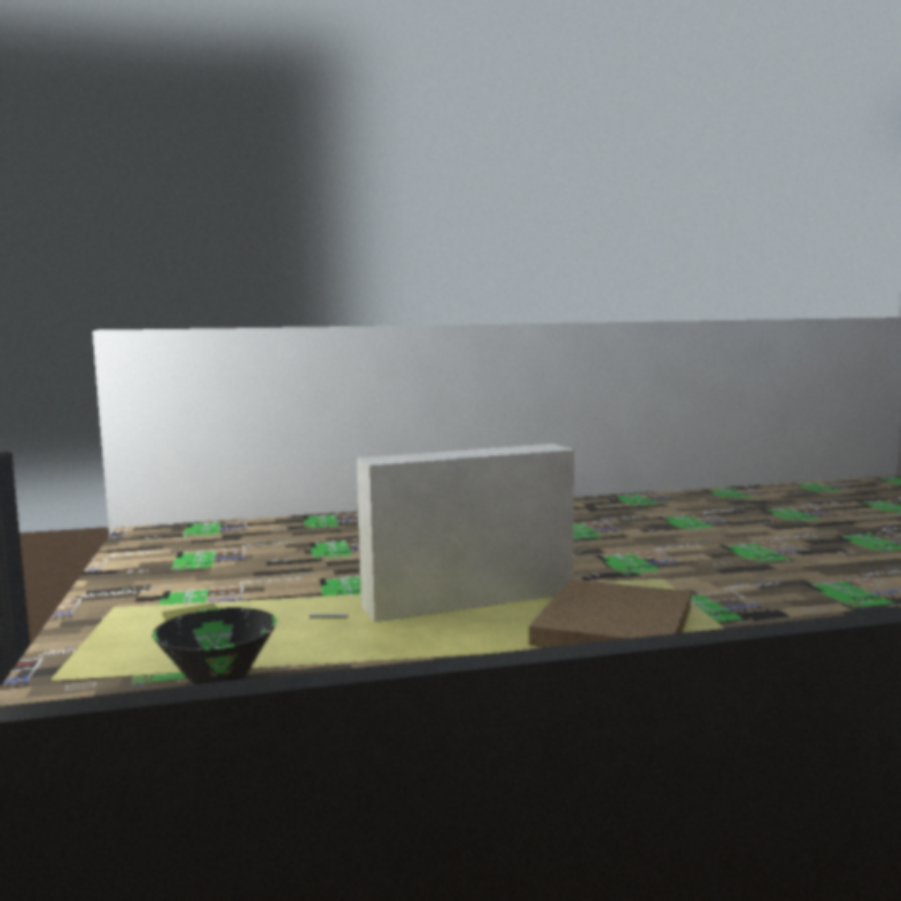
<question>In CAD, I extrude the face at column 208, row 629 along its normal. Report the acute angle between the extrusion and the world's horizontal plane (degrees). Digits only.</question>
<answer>32</answer>
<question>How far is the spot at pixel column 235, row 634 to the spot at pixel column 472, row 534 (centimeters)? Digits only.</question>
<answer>29.3</answer>
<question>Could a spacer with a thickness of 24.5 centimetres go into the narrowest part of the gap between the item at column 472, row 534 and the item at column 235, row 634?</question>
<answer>no</answer>
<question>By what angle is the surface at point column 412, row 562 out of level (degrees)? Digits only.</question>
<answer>90</answer>
